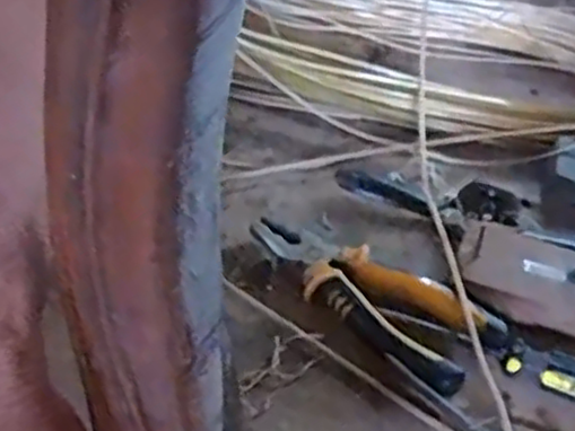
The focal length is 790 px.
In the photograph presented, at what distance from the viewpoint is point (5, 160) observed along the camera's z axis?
22.4 cm

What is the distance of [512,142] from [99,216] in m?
0.448

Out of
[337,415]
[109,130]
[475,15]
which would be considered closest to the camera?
[109,130]

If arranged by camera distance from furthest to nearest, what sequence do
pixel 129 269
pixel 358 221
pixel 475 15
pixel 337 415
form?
pixel 475 15 > pixel 358 221 > pixel 337 415 > pixel 129 269

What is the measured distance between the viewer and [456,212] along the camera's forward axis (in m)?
0.525

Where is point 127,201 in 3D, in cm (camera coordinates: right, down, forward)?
(-4.0, -0.3, 19.4)

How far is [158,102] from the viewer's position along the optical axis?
0.592 ft

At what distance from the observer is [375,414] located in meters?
0.416

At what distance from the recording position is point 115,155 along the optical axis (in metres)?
0.187

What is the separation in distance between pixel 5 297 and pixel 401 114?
0.432 m

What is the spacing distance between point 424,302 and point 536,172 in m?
0.168

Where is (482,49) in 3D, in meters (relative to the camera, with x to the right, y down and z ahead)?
(0.174, -0.148, 0.701)

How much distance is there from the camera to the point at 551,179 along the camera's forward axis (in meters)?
0.573

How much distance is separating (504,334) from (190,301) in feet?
0.914

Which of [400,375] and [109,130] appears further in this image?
[400,375]

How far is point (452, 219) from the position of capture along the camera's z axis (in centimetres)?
52.1

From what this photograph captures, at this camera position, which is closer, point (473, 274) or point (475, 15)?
point (473, 274)

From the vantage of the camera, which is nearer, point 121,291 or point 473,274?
point 121,291

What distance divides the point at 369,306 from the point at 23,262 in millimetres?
268

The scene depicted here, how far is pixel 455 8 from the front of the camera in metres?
0.700

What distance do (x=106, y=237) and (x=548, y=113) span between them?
0.483 meters

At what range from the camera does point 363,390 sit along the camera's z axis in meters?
0.425

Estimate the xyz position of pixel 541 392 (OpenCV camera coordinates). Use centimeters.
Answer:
(14.2, 9.8, 44.0)
